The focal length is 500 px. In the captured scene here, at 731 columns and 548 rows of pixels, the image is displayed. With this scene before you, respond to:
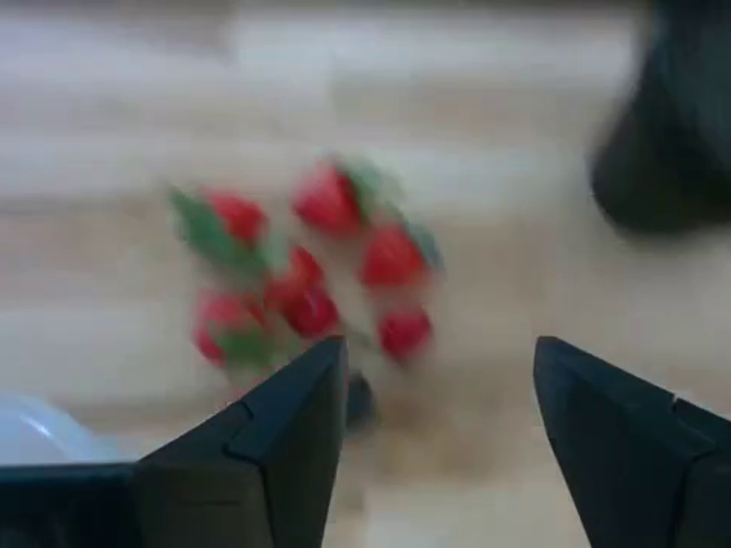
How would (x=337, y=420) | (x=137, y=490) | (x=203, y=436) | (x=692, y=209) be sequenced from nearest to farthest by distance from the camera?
(x=137, y=490) < (x=203, y=436) < (x=337, y=420) < (x=692, y=209)

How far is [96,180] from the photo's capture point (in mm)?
264

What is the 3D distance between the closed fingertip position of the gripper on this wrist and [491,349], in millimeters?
144

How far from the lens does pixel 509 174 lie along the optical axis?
26.6cm

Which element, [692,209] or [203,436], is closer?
[203,436]

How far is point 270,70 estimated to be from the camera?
0.279 meters

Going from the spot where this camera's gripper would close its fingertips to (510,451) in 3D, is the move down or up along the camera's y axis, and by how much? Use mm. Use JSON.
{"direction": "down", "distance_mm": 67}

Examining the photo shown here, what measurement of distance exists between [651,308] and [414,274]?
127 mm

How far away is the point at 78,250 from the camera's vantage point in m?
0.256

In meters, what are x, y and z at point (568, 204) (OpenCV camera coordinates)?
(0.112, -0.038, 0.262)

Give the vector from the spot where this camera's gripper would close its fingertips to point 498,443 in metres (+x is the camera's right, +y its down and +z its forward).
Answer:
(0.044, 0.063, 0.126)

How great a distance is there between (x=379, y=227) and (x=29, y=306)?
0.566ft

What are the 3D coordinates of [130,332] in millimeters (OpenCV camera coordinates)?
(-112, 28, 247)

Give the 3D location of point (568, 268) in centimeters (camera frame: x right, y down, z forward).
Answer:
(10.8, -0.3, 25.4)

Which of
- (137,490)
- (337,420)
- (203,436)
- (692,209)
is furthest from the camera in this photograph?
(692,209)

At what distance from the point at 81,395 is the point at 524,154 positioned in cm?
25.3

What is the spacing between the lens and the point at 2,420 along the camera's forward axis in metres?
0.236

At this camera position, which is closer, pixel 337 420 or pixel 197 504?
pixel 197 504

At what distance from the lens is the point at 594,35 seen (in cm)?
28.8

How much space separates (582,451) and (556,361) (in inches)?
0.66

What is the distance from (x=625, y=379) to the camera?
0.079 m

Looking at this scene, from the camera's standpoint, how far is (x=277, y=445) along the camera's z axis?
0.062 metres

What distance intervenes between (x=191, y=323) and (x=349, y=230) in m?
0.090

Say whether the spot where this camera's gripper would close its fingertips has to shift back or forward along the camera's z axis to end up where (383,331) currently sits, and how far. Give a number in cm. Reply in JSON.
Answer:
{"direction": "forward", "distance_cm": 13.8}

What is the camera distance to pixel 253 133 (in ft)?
0.888

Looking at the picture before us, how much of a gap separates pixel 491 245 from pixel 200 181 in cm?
15.5

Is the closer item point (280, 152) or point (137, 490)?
point (137, 490)
